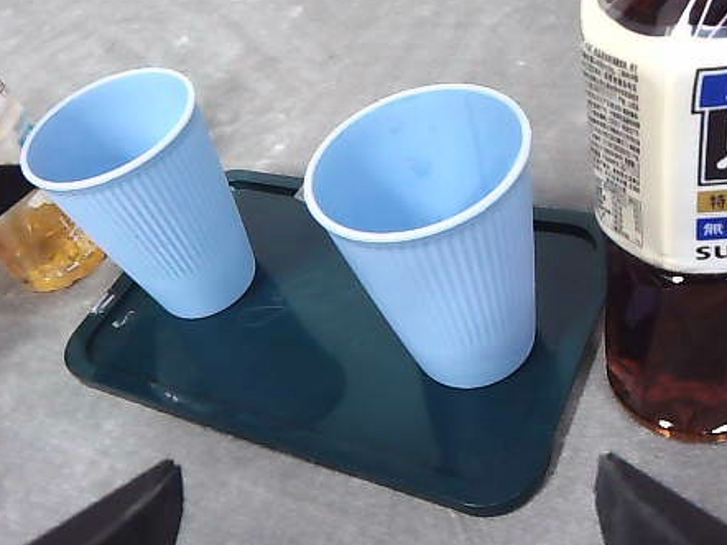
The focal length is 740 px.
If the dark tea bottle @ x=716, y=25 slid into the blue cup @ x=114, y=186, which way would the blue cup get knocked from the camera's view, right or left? left
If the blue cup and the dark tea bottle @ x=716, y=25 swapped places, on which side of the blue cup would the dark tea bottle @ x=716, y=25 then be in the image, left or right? left
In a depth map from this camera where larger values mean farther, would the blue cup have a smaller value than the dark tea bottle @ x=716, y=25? no
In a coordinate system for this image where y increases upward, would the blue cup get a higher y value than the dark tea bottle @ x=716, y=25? no
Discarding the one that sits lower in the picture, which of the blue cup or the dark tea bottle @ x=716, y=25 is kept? the dark tea bottle
